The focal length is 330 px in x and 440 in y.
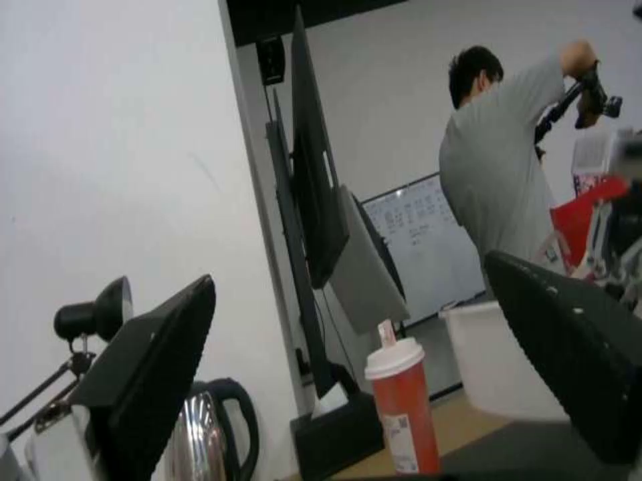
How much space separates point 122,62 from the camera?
37.98 inches

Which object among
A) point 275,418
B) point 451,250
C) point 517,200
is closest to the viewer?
point 275,418

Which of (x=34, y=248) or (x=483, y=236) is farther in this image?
(x=483, y=236)

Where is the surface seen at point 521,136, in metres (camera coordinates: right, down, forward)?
(0.774, -0.310, 1.251)

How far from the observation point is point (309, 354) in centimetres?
102.6

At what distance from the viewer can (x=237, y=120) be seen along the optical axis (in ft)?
3.154

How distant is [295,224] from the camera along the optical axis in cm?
105.7

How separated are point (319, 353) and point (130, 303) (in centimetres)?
53.5

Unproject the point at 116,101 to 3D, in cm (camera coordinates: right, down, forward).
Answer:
(-60.0, -31.4, 94.8)

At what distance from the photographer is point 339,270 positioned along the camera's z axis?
2070 millimetres

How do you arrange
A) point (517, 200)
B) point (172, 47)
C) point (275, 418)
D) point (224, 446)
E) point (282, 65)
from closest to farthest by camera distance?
1. point (224, 446)
2. point (275, 418)
3. point (172, 47)
4. point (517, 200)
5. point (282, 65)

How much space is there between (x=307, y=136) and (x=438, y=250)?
2298 mm

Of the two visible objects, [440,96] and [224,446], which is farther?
[440,96]

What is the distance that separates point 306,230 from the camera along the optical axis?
121.2 cm

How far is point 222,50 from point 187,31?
11.8 cm

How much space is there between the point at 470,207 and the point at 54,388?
1448 mm

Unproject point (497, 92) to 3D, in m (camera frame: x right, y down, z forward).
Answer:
(0.694, -0.448, 1.279)

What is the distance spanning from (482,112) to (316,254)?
79.8 cm

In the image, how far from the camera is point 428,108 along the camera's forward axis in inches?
140.23

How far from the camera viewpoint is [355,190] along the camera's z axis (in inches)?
133.39

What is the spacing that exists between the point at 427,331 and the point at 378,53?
2.326 meters

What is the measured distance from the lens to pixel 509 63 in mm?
3670

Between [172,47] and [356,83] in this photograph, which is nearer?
[172,47]
